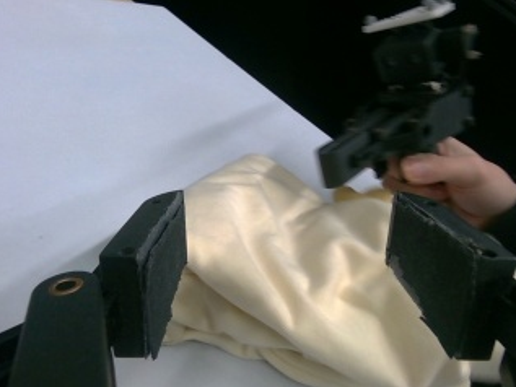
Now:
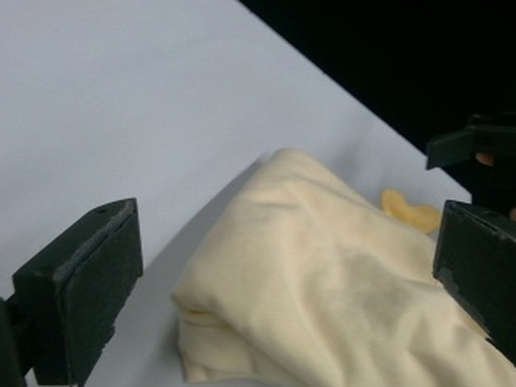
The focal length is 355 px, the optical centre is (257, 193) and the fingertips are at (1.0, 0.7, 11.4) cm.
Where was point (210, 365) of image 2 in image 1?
[177, 319]
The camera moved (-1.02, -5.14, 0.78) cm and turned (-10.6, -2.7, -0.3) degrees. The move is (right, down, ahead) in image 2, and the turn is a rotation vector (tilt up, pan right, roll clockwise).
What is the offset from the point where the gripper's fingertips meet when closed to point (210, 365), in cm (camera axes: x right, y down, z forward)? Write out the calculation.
Same point in image 1: (177, 319)
Lens distortion: small
With the camera's turn undone = (177, 319) rotated by (10.6, 2.7, 0.3) degrees = (197, 248)
Shift in y = 248 - 365 = -117 px
Pixels from centre = 248 - 193 = 55 px
Depth = (focal length * move down - pixels from centre * move ahead) / shift = (355 * (-5.14) - 55 * 0.78) / (-117) = (-1824.7 - 42.9) / (-117) = -1867.6 / (-117) = 16.0 cm
Right of the camera = (x - centre x) * depth / focal length = (210 - 257) * 16.0 / 355 = -2.1 cm
Down from the camera = (y - centre y) * depth / focal length = (365 - 193) * 16.0 / 355 = 7.8 cm
From the fingertips = (right, down, depth) - fingertips = (-2.1, 7.8, 16.0) - (1.0, 0.7, 11.4) = (-3.1, 7.1, 4.6) cm
Would closing now pinch that exact spot? no
